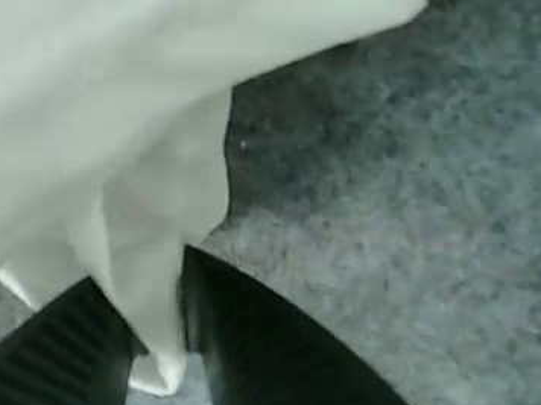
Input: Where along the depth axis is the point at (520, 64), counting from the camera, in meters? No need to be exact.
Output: 0.12
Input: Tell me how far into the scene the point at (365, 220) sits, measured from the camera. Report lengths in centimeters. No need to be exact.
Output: 14
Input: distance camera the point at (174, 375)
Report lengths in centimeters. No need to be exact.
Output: 16
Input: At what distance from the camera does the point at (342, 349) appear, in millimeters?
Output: 128
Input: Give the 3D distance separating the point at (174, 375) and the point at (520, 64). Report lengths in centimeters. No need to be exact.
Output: 10
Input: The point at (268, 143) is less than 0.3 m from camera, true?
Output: yes
